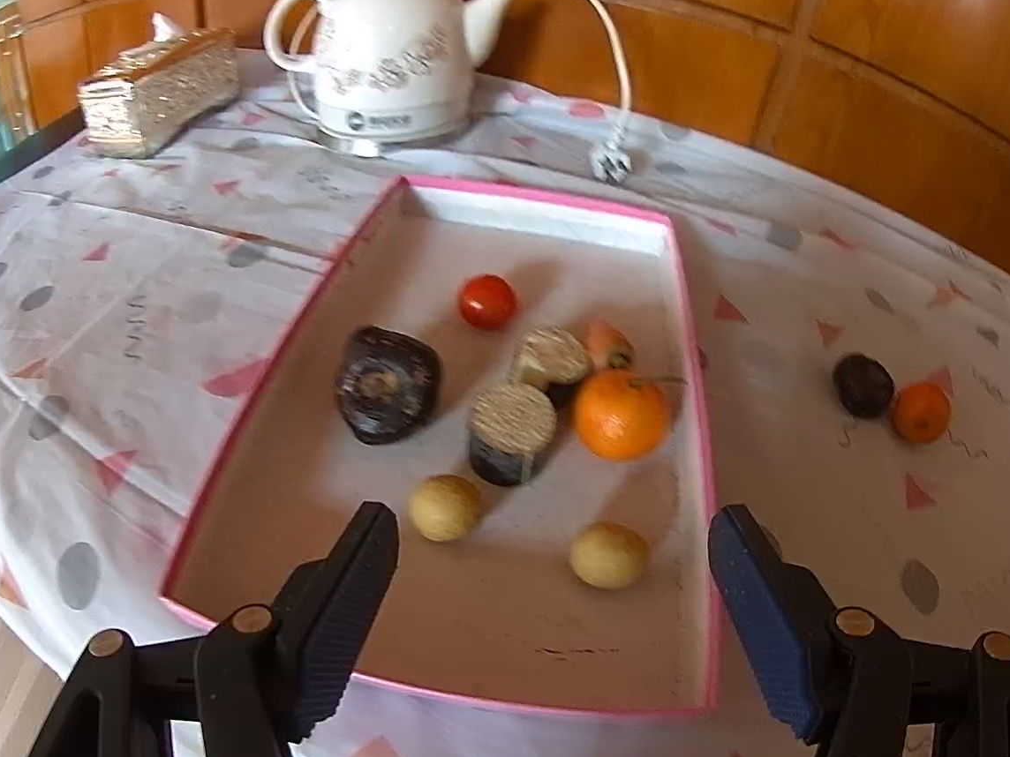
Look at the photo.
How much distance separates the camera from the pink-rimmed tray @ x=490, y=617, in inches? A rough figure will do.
About 7 in from the camera.

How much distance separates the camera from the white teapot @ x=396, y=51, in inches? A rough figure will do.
About 14 in from the camera.

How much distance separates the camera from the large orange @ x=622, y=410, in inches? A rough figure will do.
About 9 in from the camera.

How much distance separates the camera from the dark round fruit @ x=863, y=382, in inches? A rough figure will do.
About 11 in from the camera.

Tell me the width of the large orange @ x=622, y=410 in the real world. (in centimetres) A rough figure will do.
Maybe 4 cm.

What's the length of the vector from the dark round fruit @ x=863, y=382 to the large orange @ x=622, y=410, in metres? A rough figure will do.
My estimate is 0.17 m.

